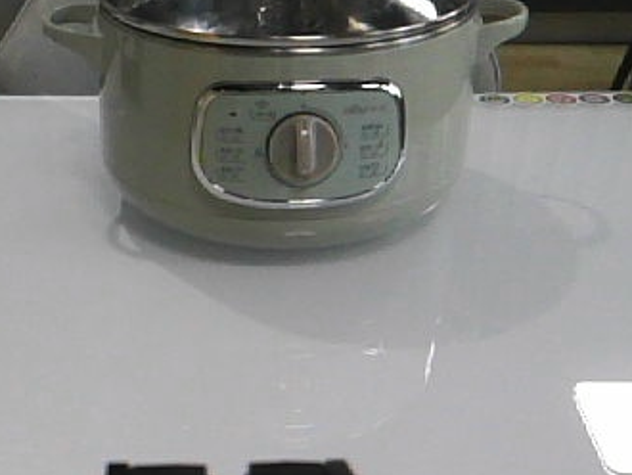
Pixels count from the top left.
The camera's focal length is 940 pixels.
Operator: Is pixel column 14, row 163 farther from the camera than pixel column 276, row 207? True or false?
Robot: True
Operator: how far pixel column 276, row 207 from pixel column 158, row 213
Reply in plain English.
Robot: ~8 cm
Operator: Who's farther from the camera here, pixel column 244, row 374 or pixel column 573, row 219? Reply in plain English.
Robot: Probably pixel column 573, row 219.
Operator: Tell me how far it is between pixel column 261, row 429 and pixel column 14, row 163. Reply in plain English.
Robot: I get 35 cm.
Operator: How far away from the viewer does pixel column 158, row 213 sit? Reply in plain English.
Robot: I'd say 58 cm.
